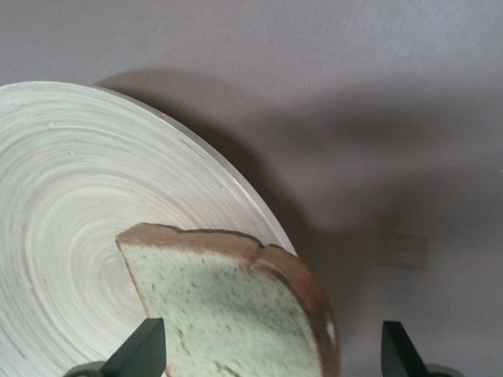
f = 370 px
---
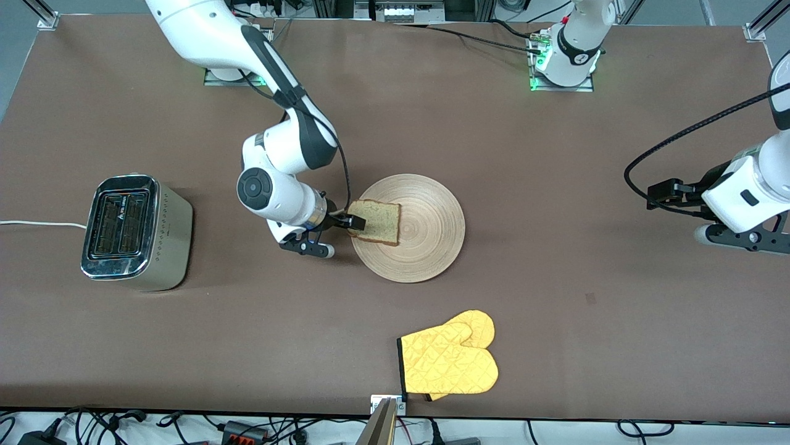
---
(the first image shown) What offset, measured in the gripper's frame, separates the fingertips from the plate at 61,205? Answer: left 15.5 centimetres; up 4.3 centimetres; forward 9.6 centimetres
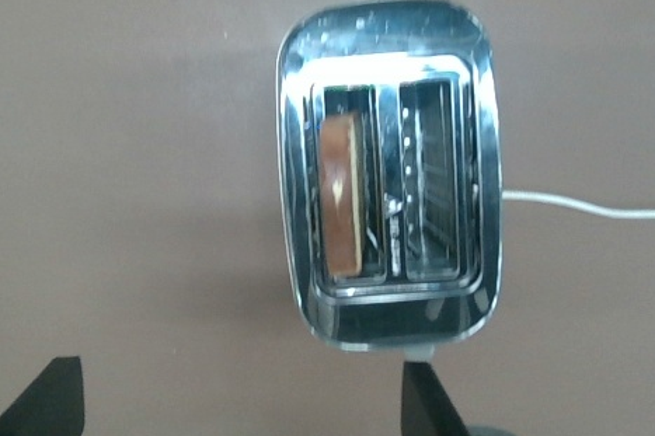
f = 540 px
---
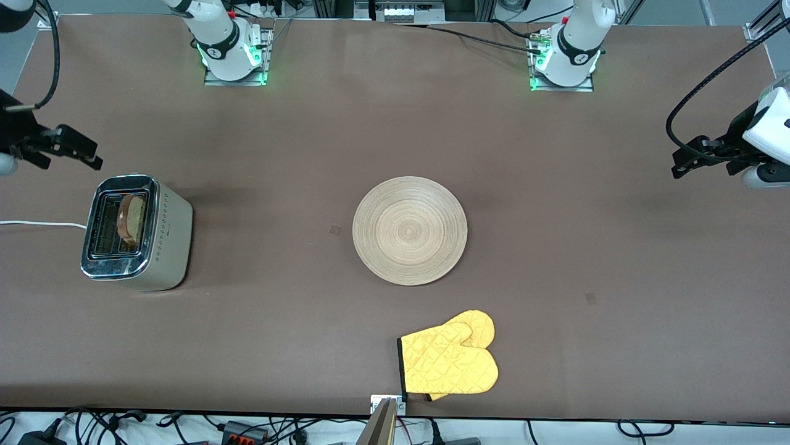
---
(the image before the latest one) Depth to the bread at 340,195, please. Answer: 33.3 centimetres
